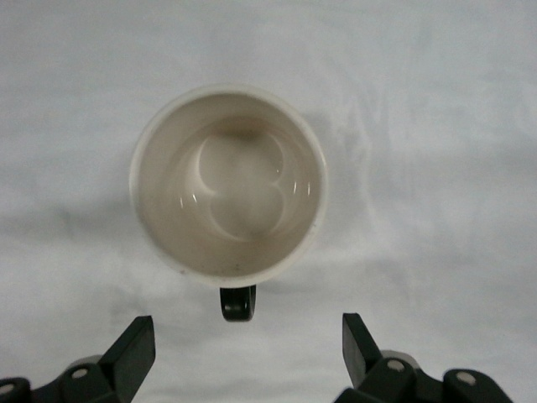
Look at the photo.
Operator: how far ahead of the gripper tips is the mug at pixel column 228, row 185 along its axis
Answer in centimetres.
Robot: 6.4 centimetres
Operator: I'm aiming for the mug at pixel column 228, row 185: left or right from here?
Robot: left
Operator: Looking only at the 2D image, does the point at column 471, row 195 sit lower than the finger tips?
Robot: no
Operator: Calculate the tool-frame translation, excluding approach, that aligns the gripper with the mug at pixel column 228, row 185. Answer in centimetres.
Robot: left by 1.7 centimetres and up by 6.4 centimetres
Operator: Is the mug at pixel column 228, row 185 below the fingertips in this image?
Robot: no
